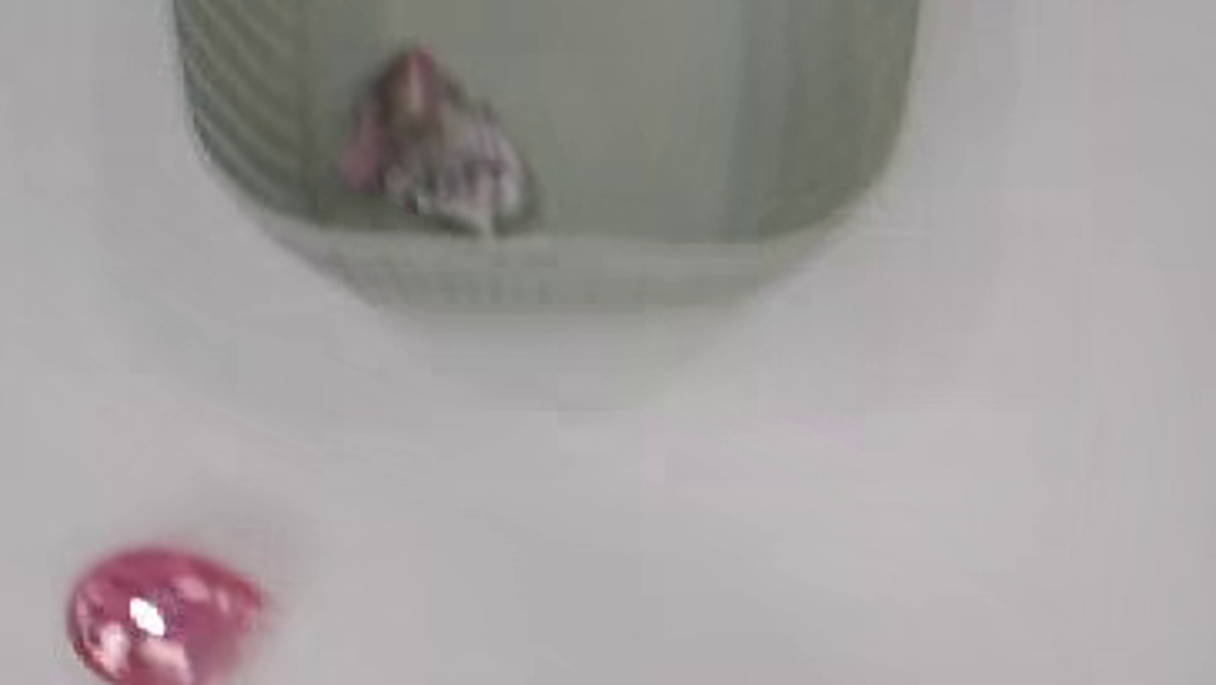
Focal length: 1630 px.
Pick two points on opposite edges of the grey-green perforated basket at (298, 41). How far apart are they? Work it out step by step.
Real size ≈ 14.9 cm
Edge pixels: (182, 76), (913, 76)
Size in the image = 913 − 182 = 731 px
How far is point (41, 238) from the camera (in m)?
0.410
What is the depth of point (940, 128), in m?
0.431
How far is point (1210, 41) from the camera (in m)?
0.440
